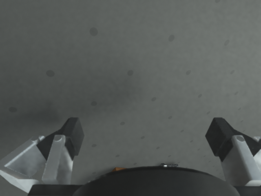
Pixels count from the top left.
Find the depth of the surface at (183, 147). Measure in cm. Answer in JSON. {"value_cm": 23.7}
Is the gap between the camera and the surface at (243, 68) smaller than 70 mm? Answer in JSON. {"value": false}
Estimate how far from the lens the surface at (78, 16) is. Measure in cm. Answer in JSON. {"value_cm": 9.0}
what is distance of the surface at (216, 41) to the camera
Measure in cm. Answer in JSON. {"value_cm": 13.2}
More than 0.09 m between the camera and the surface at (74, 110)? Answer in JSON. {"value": true}
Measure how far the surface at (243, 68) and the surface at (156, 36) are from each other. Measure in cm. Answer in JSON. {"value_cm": 12.2}
